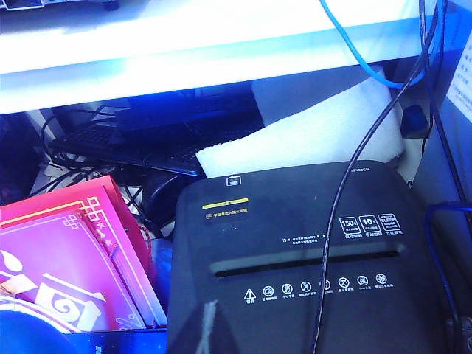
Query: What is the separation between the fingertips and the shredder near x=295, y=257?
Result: 32.4 centimetres
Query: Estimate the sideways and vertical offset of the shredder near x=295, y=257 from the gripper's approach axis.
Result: 7.1 centimetres right; 21.4 centimetres down
